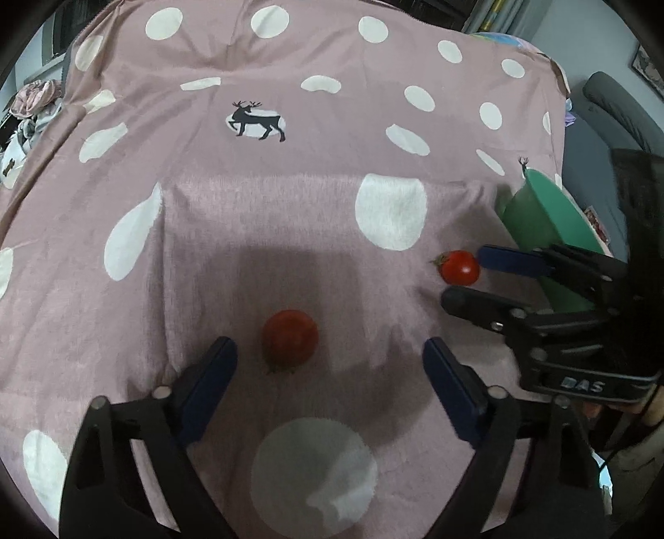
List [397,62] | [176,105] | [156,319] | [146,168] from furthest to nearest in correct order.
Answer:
1. [397,62]
2. [176,105]
3. [146,168]
4. [156,319]

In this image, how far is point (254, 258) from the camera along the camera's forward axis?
14.6 cm

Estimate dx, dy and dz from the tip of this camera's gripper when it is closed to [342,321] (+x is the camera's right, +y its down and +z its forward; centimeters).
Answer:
(0.6, -0.5, 1.7)

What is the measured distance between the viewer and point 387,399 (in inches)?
5.04

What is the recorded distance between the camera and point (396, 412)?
0.124m

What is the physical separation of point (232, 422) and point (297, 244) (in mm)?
112

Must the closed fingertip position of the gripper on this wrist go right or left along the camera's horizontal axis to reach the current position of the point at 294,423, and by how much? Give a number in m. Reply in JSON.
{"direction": "left", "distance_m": 0.019}

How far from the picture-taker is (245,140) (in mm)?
209

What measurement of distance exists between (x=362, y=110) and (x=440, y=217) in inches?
8.88

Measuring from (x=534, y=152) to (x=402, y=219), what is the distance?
0.571 metres

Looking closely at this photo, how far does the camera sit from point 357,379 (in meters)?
0.131

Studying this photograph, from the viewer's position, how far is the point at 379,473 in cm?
10.2

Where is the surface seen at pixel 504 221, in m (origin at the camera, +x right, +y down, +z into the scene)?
(0.182, -0.053, 0.223)

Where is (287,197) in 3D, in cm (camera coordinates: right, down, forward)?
(-2.9, -4.8, 15.8)

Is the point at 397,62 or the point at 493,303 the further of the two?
the point at 397,62

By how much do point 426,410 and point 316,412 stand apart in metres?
0.066

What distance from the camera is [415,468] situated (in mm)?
106

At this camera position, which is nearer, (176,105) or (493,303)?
(493,303)

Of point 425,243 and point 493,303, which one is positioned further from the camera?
point 425,243

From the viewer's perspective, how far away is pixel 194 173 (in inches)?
5.49

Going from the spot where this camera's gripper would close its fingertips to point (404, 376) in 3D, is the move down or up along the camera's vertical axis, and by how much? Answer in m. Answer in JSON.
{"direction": "down", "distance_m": 0.027}

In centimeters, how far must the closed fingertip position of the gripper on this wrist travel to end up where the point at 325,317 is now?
1.8

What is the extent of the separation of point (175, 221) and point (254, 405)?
0.107 meters

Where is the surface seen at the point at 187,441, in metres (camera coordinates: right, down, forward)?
(-0.044, 0.052, 0.055)

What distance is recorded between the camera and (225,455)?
3.21 inches

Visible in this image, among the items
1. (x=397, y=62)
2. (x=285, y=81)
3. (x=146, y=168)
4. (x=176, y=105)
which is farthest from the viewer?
(x=397, y=62)

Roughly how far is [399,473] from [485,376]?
0.091 m
